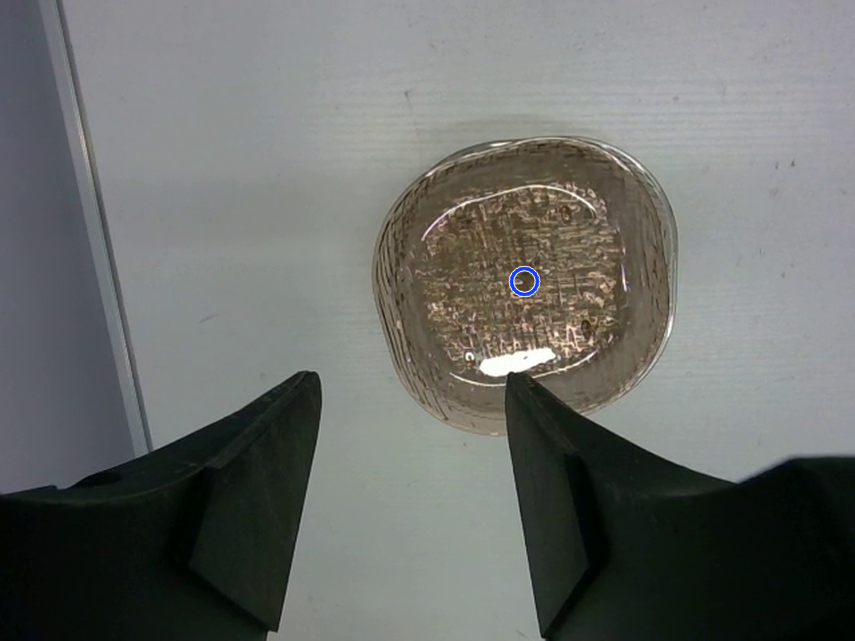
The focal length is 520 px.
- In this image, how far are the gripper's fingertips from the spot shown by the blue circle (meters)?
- Around 0.15 m, I'd say.
